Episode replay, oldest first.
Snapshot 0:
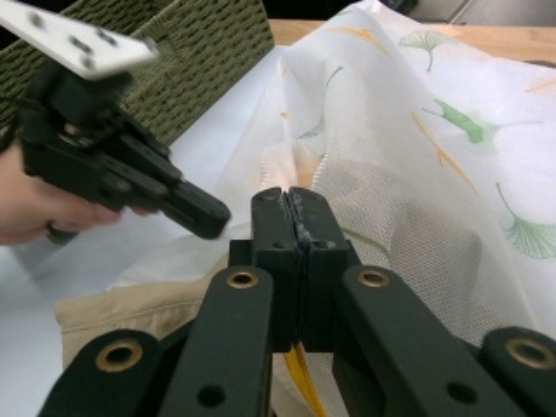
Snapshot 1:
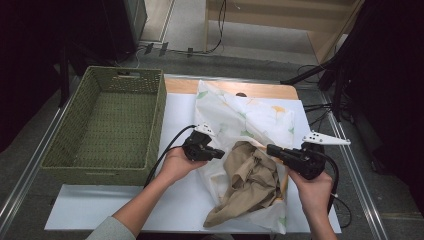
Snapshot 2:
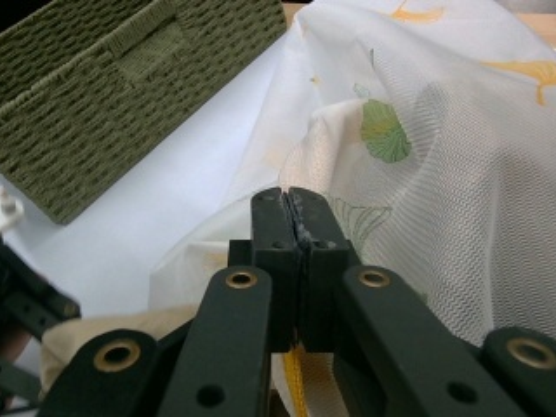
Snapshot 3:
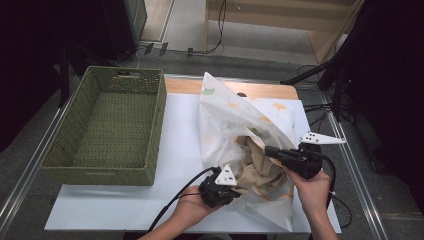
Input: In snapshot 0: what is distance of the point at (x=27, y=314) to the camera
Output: 33.3 centimetres, roughly.
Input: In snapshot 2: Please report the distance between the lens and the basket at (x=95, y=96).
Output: Somewhere near 34.8 centimetres.
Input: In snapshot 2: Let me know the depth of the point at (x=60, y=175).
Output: About 35.2 centimetres from the camera.
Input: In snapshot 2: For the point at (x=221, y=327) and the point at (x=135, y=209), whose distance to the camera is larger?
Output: The point at (x=135, y=209) is more distant.
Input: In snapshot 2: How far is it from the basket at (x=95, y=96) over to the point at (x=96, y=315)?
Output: Around 20.0 centimetres, point to point.
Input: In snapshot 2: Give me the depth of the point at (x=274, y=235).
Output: Around 8.8 centimetres.
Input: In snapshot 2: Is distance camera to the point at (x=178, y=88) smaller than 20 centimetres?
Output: no
